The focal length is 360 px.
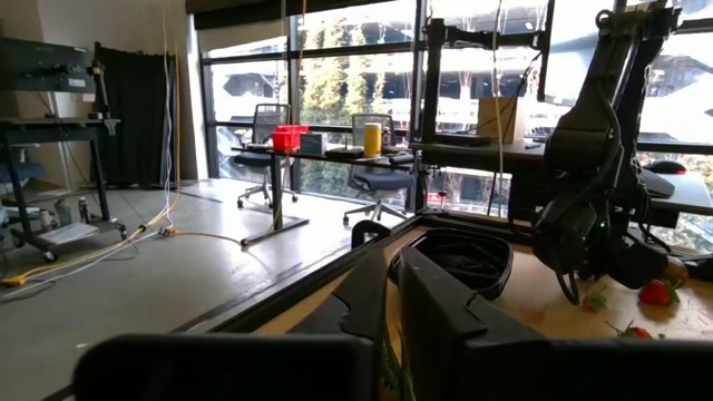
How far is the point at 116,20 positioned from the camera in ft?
12.41

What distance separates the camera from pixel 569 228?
1.441ft

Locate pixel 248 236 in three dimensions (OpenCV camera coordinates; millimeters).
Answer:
(-894, 263, 2905)

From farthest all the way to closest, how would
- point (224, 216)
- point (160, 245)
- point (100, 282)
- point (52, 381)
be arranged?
point (224, 216) > point (160, 245) > point (100, 282) > point (52, 381)

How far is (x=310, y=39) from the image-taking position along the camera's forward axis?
3674 millimetres

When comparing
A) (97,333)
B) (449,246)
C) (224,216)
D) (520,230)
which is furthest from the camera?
(224,216)

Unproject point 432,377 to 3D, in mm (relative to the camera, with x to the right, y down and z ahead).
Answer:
(14, 34, 71)

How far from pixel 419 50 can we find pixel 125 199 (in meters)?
3.41

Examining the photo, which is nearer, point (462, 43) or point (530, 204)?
point (530, 204)

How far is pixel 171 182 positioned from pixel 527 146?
4.22 metres

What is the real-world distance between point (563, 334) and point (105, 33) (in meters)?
4.81

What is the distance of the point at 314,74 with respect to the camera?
371.0 cm

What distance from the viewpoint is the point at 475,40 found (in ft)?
3.85

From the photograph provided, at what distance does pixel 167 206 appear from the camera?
145.96 inches

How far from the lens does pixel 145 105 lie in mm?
3986

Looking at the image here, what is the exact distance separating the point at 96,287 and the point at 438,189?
255.6 cm

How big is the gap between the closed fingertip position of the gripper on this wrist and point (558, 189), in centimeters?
44.7

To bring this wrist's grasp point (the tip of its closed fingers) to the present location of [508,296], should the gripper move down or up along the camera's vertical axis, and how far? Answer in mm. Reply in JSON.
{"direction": "down", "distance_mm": 116}

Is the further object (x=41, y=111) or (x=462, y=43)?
(x=41, y=111)

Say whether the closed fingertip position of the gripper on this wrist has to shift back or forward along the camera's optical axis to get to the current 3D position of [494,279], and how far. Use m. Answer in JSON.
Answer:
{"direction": "forward", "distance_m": 0.354}

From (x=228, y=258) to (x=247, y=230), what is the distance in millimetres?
574

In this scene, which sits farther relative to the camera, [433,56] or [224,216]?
[224,216]

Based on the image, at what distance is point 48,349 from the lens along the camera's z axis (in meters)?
1.55

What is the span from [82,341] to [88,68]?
7.054 feet

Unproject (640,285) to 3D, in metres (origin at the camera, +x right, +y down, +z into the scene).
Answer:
(0.382, 0.111, 0.487)

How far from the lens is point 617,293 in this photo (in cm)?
54.4

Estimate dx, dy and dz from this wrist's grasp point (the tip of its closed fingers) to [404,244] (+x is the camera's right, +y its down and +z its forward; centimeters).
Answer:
(7.4, 5.7, 56.8)
